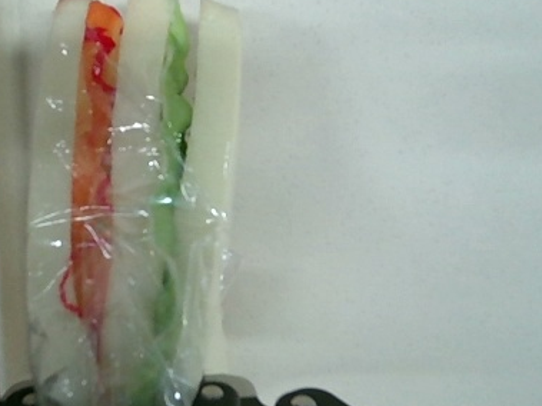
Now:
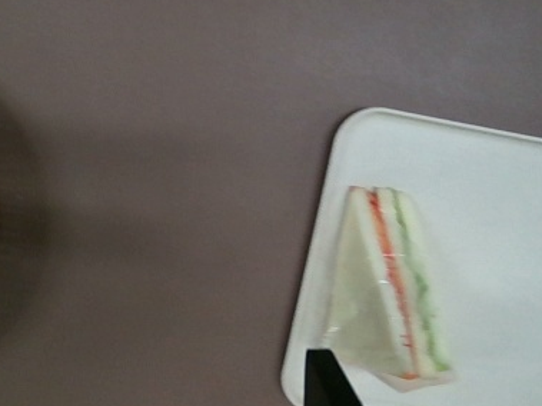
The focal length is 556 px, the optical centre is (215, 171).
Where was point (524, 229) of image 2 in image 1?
[484, 56]
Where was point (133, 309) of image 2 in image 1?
out of view
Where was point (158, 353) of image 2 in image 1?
out of view
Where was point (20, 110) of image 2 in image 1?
out of view
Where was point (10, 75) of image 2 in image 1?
out of view
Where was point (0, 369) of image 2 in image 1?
out of view
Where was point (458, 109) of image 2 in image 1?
out of view
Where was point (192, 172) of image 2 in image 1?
out of view
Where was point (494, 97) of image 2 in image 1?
out of view
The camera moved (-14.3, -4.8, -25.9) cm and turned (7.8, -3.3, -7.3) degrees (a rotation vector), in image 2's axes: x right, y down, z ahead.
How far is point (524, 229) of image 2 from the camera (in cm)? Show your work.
Match in image 1: (484, 56)
Lens distortion: small
With the camera's turn undone = (484, 56) rotated by (-7.8, 3.3, 7.3) degrees = (528, 168)
Parallax in y = 168 − 229 = -61 px
Pixels from centre = 168 − 171 = -3 px
Depth = (focal length × move down − pixels from centre × move ahead) / parallax = (556 × (-4.8) − (-3) × (-25.9)) / (-61) = (-2668.8 − 77.7) / (-61) = -2746.5 / (-61) = 45.0 cm
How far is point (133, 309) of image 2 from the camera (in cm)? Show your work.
Match in image 1: out of view, so can't triangulate
Depth by eye ≈ 47.2 cm
